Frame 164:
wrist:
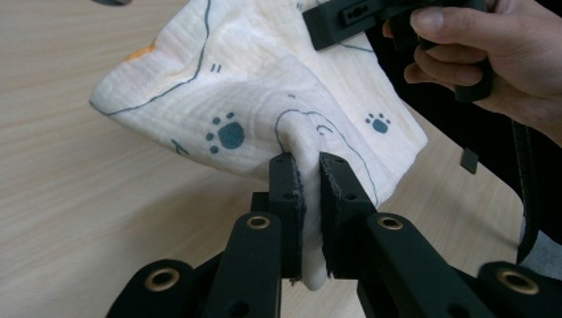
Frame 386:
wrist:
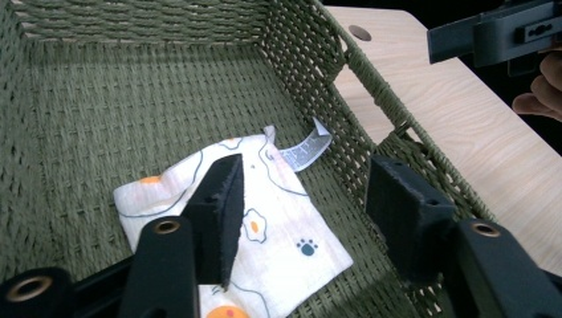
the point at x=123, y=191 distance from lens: 21.9cm
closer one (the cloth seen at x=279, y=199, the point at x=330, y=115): the cloth seen at x=279, y=199
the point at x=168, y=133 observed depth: 27.9cm
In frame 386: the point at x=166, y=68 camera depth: 32.2cm
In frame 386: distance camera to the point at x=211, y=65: 35.0cm
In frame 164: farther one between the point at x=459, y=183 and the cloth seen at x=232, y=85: the point at x=459, y=183
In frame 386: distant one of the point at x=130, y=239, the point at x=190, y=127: the point at x=190, y=127
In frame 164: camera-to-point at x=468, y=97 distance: 20.7cm
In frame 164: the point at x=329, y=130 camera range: 10.8cm
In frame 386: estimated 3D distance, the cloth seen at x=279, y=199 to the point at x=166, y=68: 19.8cm
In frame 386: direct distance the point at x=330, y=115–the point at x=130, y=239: 21.3cm
